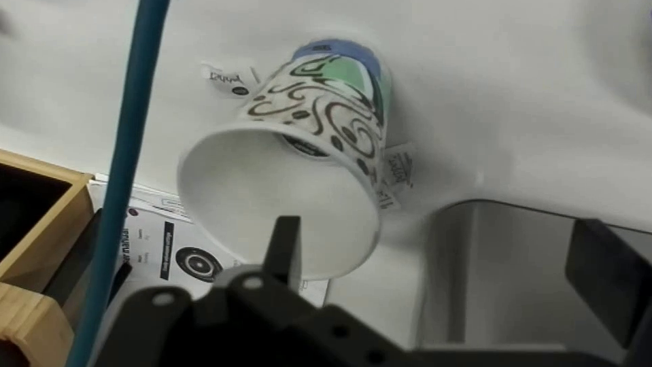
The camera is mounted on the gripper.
| pixel (298,198) vs pixel (147,229) nearer camera | Pixel (298,198). |
| est. distance pixel (404,189) to pixel (77,78) | 0.24 m. |
| depth to pixel (143,181) | 0.40 m. |
| greater camera distance (pixel (404,189), pixel (569,75)) | Pixel (404,189). |
| camera-to-pixel (344,208) distance | 0.24 m. |
| camera-to-pixel (77,78) distance | 0.35 m. |
